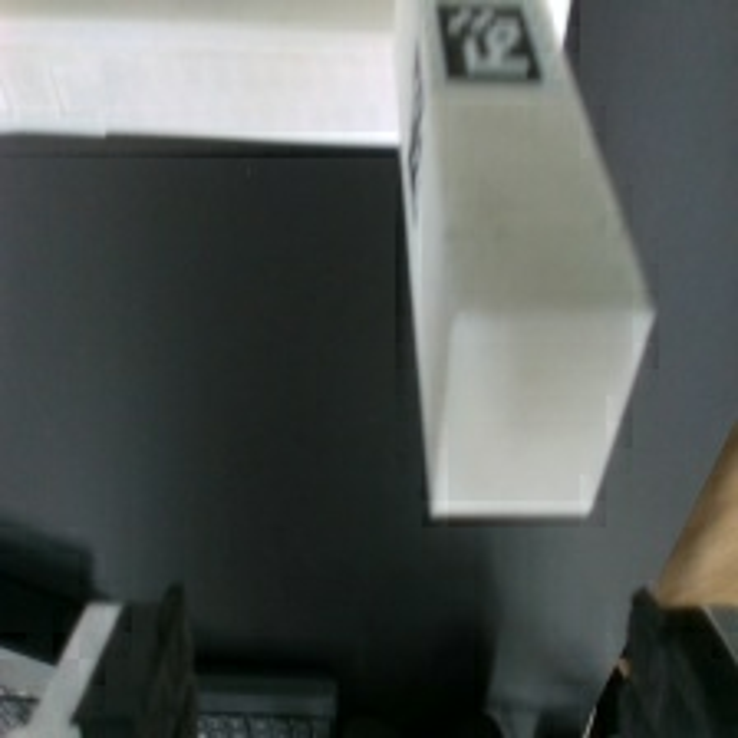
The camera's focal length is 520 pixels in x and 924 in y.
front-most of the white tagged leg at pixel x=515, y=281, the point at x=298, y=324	The white tagged leg at pixel x=515, y=281
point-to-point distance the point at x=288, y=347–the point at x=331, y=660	22.9 cm
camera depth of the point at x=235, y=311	28.5 cm
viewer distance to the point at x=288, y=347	29.6 cm
